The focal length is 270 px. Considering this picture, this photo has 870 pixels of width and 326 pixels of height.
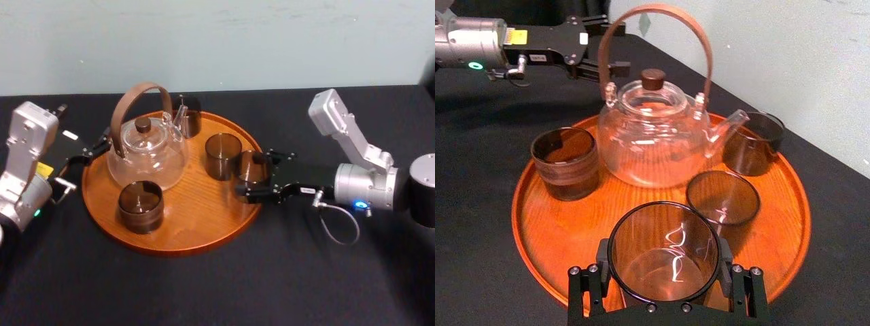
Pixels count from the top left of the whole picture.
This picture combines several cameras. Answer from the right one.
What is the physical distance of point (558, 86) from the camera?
0.547 m

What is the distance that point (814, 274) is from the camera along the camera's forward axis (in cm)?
25.1

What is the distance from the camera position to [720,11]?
505mm

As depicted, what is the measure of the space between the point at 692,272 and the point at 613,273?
62mm

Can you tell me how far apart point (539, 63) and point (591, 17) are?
0.319 feet

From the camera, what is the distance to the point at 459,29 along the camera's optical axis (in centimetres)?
29.9

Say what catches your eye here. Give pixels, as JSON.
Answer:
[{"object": "glass", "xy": [664, 251]}]

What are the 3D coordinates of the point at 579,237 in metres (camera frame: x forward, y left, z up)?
(0.275, 0.077, -0.072)

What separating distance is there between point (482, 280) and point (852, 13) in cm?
49.6

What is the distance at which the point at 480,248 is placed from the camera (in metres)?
0.268

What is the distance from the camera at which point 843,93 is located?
358mm

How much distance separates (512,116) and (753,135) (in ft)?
1.291

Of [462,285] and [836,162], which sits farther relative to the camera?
[836,162]

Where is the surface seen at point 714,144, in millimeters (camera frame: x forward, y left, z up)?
(320, -72, 27)

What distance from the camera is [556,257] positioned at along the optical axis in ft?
0.841

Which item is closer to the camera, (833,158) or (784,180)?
(784,180)

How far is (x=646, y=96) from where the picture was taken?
299mm

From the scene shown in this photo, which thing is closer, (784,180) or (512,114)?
(784,180)
